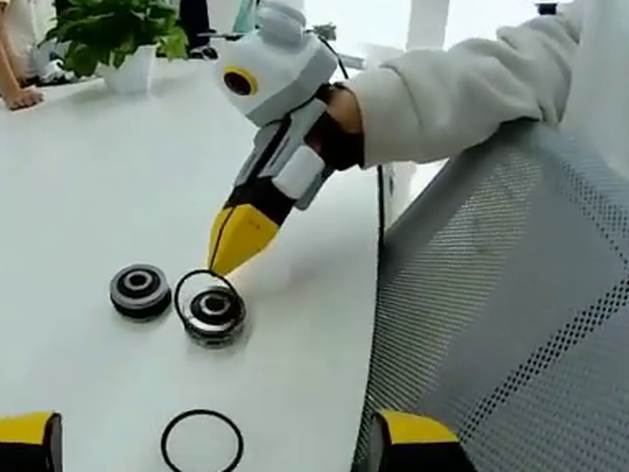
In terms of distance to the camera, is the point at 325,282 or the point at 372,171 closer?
the point at 325,282

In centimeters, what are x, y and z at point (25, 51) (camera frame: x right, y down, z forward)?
(-103.5, -76.0, 84.6)

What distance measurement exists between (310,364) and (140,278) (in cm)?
13.1

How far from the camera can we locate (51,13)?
927mm

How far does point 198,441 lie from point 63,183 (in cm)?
35.4

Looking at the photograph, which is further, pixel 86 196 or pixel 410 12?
pixel 410 12

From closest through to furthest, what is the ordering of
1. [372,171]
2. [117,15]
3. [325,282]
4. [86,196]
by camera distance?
[325,282]
[86,196]
[372,171]
[117,15]

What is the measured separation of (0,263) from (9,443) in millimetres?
251

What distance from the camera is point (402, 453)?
8.4 centimetres

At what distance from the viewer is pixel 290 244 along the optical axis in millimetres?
320

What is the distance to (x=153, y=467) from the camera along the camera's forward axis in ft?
0.444

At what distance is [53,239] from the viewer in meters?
0.256

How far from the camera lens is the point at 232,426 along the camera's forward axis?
6.59 inches

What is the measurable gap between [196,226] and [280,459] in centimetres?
22.6

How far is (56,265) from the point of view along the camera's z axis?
0.230 metres

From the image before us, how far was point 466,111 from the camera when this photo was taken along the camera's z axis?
0.849 feet

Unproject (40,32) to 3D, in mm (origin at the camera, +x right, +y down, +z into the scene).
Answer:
(-1002, -862, 877)
